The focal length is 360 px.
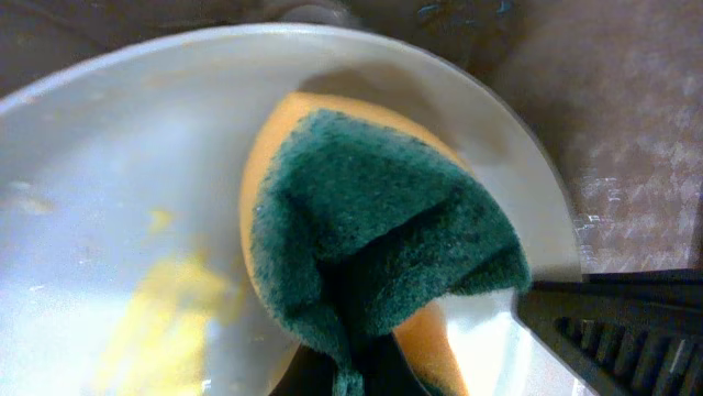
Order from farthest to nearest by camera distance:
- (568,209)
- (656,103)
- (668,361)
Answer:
(656,103) > (568,209) > (668,361)

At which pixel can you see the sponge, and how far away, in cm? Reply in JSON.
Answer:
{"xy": [374, 242], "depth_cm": 8.1}

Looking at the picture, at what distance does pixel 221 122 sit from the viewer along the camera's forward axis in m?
0.088

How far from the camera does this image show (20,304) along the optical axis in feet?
0.247

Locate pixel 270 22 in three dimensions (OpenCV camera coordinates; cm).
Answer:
(-2.1, -4.5, 9.0)

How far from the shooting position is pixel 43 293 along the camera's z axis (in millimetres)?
77

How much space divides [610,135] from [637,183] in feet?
0.113

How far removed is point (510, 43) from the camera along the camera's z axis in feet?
0.412

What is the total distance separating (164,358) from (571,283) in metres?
0.129

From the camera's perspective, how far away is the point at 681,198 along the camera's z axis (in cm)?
19.4

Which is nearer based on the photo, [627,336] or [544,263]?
[627,336]

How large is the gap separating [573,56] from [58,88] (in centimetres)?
16.9

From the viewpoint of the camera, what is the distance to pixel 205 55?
3.28 inches

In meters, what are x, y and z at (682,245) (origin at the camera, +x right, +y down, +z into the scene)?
(0.187, 0.026, 0.200)

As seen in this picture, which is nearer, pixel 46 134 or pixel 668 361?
pixel 46 134

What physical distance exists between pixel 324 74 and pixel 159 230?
2.28 inches

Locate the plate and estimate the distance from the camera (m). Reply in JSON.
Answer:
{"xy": [99, 220], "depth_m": 0.080}

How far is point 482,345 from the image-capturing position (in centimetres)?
13.6

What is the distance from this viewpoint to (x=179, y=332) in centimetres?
9.1
